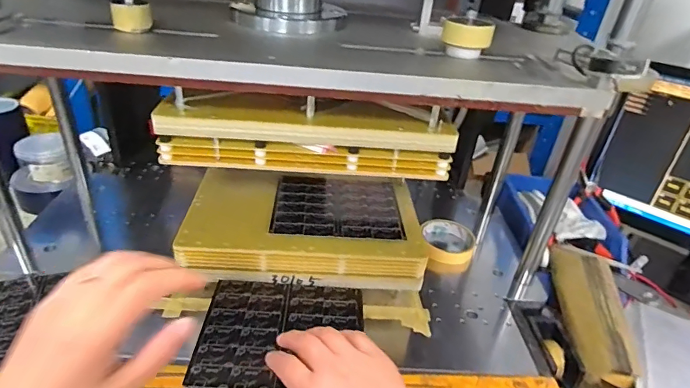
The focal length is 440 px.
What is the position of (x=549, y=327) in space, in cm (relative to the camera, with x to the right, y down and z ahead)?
(26.6, 17.4, 57.3)

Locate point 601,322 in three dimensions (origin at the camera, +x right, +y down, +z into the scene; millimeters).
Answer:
(340, 171, 586)

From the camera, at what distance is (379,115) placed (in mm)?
454

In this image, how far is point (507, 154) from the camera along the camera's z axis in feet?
2.324

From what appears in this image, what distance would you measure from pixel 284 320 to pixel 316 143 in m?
0.191

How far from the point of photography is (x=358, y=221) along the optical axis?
557 mm

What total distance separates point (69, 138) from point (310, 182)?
0.375 meters

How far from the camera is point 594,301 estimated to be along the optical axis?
609 mm

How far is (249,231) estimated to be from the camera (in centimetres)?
52.1

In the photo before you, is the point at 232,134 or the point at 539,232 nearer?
the point at 232,134

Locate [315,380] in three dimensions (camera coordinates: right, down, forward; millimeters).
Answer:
(-22, 141, 330)

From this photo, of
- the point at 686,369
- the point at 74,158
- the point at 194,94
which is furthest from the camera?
the point at 74,158

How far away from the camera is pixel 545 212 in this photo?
0.566 metres

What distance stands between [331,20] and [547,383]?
0.464 meters

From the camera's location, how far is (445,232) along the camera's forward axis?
703mm

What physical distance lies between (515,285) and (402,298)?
0.595ft

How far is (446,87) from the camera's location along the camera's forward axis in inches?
15.26

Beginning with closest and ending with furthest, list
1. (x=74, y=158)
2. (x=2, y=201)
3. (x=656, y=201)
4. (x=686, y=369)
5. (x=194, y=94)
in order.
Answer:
(x=194, y=94), (x=2, y=201), (x=686, y=369), (x=74, y=158), (x=656, y=201)

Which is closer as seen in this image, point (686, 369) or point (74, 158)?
point (686, 369)

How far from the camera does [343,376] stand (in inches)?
12.95

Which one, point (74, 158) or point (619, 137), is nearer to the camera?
point (74, 158)

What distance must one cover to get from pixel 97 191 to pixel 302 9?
464mm

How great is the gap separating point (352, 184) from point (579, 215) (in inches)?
15.39
